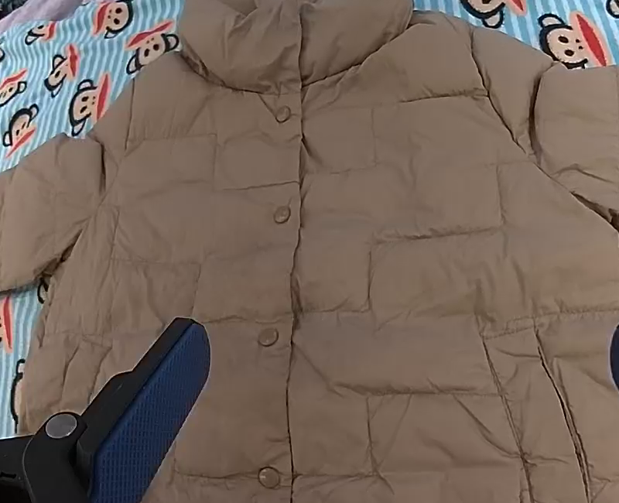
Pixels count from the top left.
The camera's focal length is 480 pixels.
- Estimate how far from the lens the surface at (15, 338) is. (in cm)
- 46.0 centimetres.
- How far into the scene is the surface at (378, 183), counting from the camera (cm)?
- 37.2 centimetres.
- What's the camera depth reading for the surface at (521, 163) (cm)?
- 33.7 centimetres.
- Guess how far the surface at (276, 19) is from the lens. (in cm)
- 41.2 centimetres.
- The surface at (11, 113) closer than the surface at (555, 290)? Yes or no?
- No.
- how far is the surface at (493, 429) from the surface at (555, 290) in real life
(in cm)
- 10.5 centimetres.
- What's the camera depth reading for the surface at (493, 429) (cm)?
- 27.7 centimetres.
- So how far is the surface at (378, 183) from the surface at (15, 338) (cm)?
- 43.4 centimetres.
